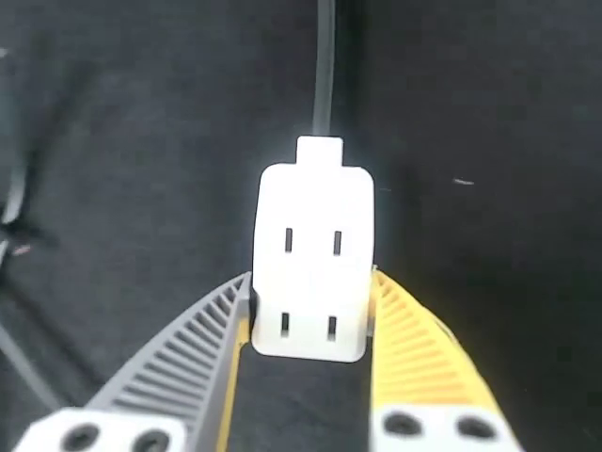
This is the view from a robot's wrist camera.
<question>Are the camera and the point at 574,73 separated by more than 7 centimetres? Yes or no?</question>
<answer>yes</answer>
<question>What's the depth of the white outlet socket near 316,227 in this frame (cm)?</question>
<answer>That's 12.0 centimetres.</answer>
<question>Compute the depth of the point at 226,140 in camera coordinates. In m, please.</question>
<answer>About 0.156 metres.</answer>
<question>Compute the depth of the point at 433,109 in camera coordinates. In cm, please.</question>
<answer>It's roughly 14.3 centimetres from the lens.</answer>
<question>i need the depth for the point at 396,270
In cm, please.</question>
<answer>Close to 15.0 centimetres.</answer>
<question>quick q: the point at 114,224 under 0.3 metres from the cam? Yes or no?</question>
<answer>yes</answer>
